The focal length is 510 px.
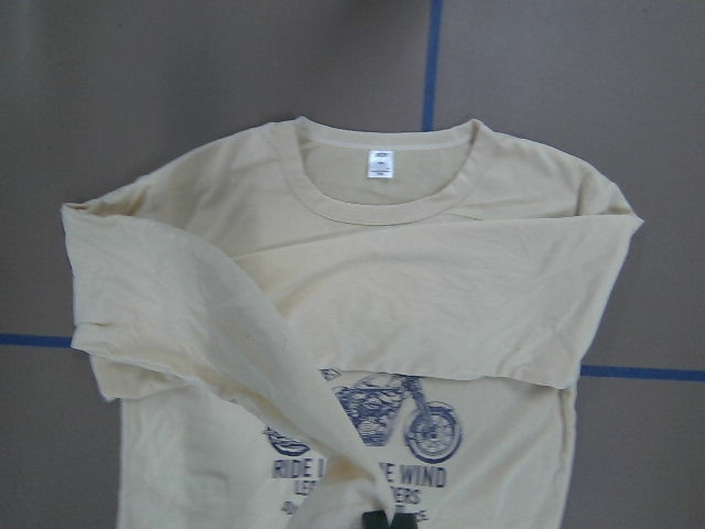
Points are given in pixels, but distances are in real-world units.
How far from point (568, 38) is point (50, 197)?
480 mm

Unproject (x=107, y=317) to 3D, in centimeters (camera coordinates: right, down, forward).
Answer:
(-19.9, 4.1, 41.6)

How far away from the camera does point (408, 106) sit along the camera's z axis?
453 millimetres

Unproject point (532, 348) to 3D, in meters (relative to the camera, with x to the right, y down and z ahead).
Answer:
(0.161, 0.073, 0.460)

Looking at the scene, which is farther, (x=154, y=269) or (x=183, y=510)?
(x=183, y=510)

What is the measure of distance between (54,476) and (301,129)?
0.383m

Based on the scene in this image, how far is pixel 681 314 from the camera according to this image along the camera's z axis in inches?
18.12

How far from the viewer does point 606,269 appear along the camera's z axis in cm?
45.8

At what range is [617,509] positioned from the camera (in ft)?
1.528

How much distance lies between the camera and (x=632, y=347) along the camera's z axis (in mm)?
461

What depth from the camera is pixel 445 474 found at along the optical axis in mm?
461

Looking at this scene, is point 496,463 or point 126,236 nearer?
point 126,236

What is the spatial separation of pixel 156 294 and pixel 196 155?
13.4 centimetres

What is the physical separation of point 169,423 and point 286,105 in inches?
11.93

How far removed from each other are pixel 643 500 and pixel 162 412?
44.4cm

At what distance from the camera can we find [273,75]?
45.2 centimetres

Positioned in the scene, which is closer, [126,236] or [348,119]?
[126,236]

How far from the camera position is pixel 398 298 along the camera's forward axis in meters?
0.458

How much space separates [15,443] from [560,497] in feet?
1.622

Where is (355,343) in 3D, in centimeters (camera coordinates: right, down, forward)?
(0.2, 6.8, 45.8)

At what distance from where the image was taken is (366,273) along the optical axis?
457 mm
